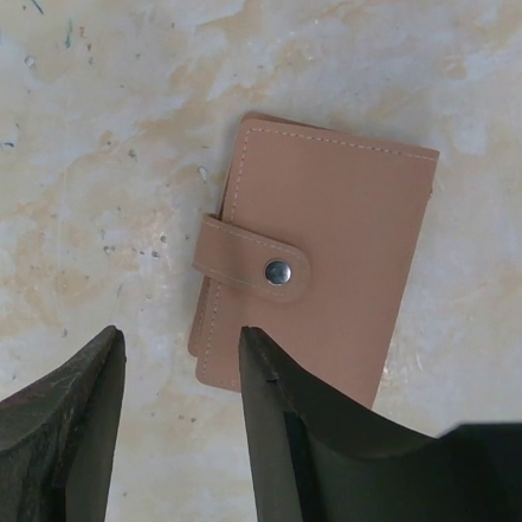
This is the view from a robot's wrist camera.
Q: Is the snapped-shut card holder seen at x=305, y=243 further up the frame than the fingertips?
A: Yes.
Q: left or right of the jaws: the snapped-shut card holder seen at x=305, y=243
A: Right.
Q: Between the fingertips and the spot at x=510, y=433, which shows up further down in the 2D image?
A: The spot at x=510, y=433.
